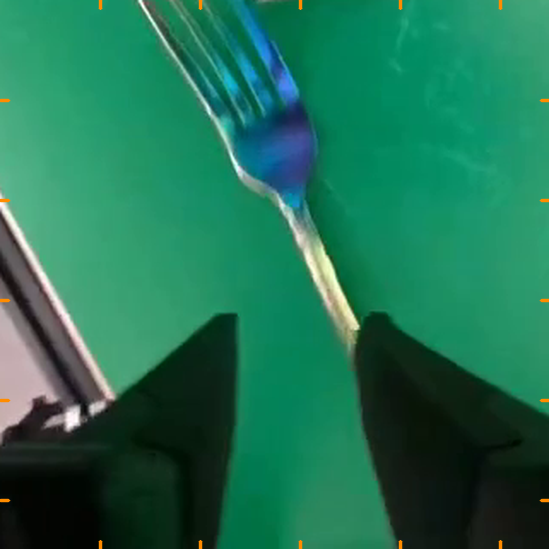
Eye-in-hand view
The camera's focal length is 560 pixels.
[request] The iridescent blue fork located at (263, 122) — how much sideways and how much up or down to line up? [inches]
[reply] 0.2 in to the left and 1.3 in up, roughly.
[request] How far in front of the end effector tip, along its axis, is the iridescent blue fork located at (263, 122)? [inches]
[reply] Approximately 2.5 in.
